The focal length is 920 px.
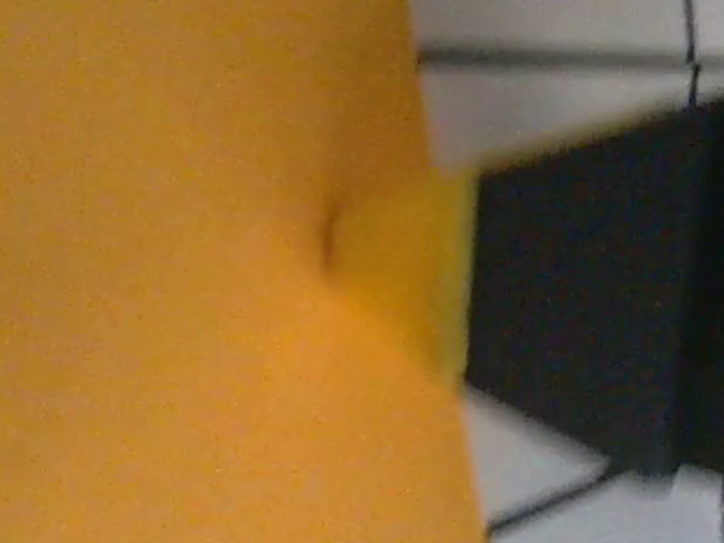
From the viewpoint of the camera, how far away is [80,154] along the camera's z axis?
0.472 feet

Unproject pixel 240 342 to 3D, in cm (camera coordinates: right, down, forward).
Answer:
(-2.1, 1.2, 16.0)

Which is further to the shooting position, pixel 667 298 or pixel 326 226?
pixel 326 226

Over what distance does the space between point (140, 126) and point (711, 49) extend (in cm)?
16.7

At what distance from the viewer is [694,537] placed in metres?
0.240

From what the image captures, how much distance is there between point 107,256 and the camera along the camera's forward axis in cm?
14.6

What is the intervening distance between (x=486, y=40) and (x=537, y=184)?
72mm

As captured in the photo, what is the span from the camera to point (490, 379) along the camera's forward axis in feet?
0.461

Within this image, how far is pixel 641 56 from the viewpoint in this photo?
0.745ft

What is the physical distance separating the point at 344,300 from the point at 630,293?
0.059 metres

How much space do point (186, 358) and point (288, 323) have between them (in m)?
0.020

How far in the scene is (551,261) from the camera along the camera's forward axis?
0.135 metres

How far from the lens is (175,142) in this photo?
0.153m

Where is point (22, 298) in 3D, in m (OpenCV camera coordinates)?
(-0.050, 0.004, 0.139)

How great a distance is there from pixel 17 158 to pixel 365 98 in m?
0.066

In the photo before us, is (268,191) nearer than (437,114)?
Yes

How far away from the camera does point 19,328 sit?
0.138 m

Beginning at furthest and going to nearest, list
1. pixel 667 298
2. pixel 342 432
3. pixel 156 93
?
1. pixel 342 432
2. pixel 156 93
3. pixel 667 298

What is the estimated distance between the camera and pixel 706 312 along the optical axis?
0.134 meters

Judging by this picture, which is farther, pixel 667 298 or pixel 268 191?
pixel 268 191

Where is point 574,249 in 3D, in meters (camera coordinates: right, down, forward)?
(0.031, -0.003, 0.134)

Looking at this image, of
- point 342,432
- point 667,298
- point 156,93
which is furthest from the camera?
point 342,432

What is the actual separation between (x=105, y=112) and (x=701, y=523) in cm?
18.8
